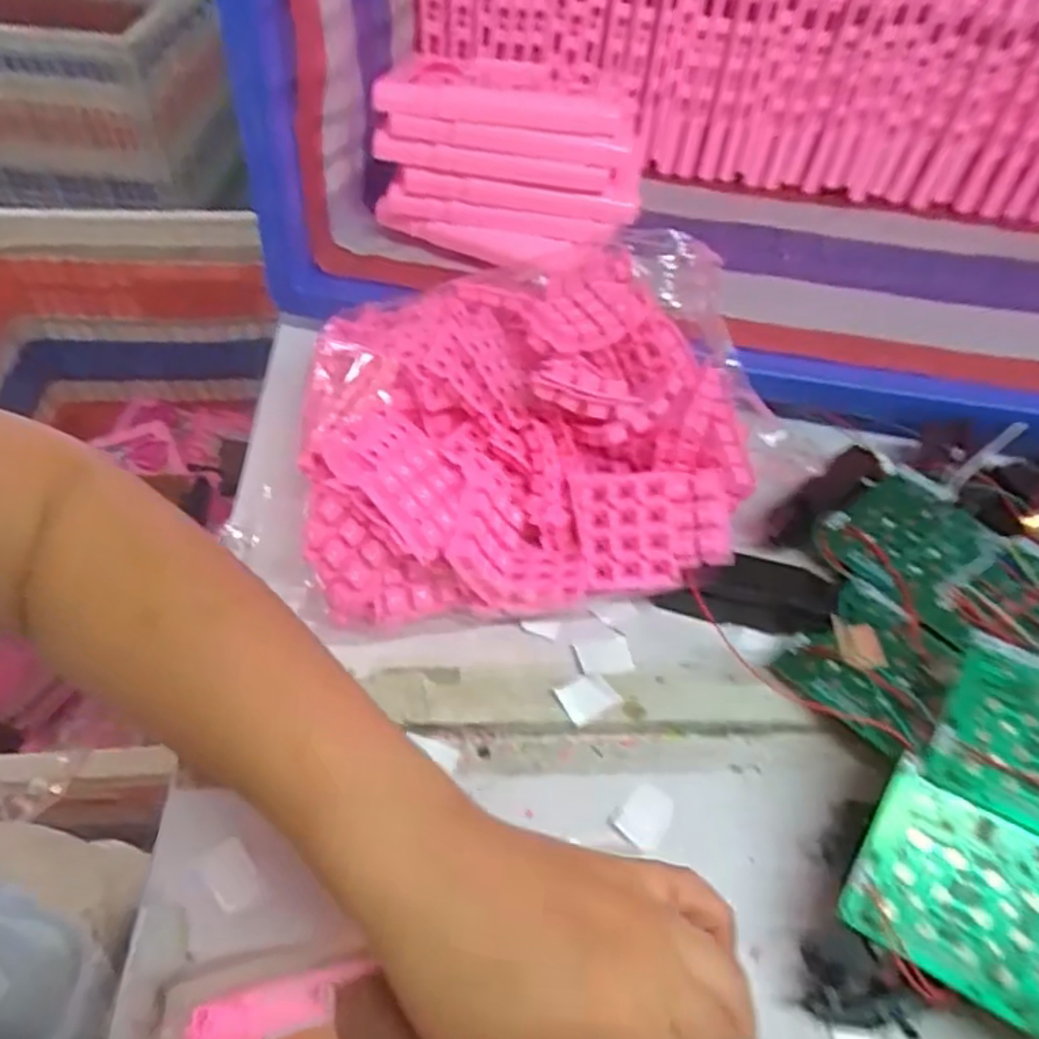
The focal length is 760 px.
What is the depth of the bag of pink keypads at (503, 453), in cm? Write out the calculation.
Endpoints: (306, 408), (762, 408)
True size ≈ 25.3 cm
Apparent size = 762 - 306 = 456 px
Distance from the camera = focal length · true size / apparent size = 760 · 25.3 / 456 = 42.2 cm
